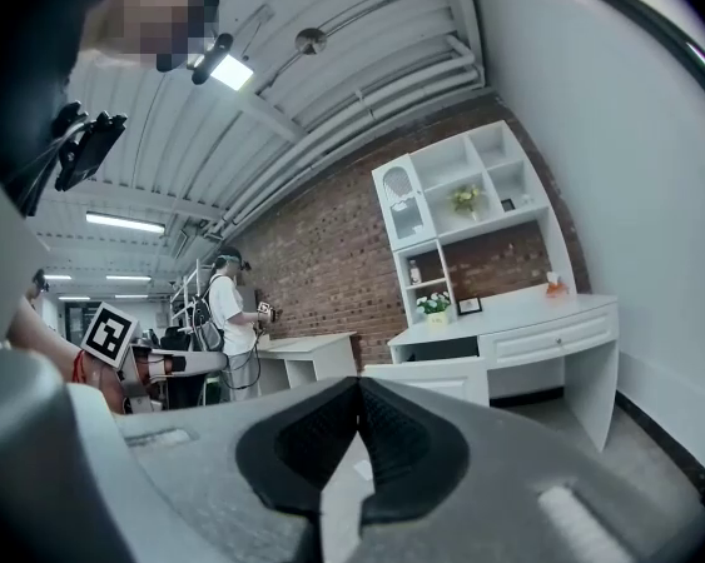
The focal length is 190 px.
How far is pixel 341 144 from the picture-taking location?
167.9 centimetres

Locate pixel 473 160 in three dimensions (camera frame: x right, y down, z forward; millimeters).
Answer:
(792, -796, 980)

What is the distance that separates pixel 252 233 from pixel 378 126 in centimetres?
228.1

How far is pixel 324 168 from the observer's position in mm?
1973

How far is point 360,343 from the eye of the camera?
1.674 meters

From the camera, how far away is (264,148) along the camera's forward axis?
6.029 ft

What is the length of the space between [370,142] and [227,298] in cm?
192.7

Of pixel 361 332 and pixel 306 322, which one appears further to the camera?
pixel 306 322

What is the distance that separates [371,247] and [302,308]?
1.027 meters

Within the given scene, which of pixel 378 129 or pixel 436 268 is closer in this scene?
pixel 436 268

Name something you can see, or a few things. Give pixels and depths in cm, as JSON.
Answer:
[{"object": "open drawer", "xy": [446, 383], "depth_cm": 47.9}]

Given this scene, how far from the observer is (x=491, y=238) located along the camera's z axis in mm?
1141

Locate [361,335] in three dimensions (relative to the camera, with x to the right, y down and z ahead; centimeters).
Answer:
(7.8, 49.4, 166.9)

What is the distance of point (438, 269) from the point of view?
1330 millimetres

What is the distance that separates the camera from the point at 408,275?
128.0cm

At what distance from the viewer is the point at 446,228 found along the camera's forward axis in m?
1.217

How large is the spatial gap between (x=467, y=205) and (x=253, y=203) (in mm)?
2421
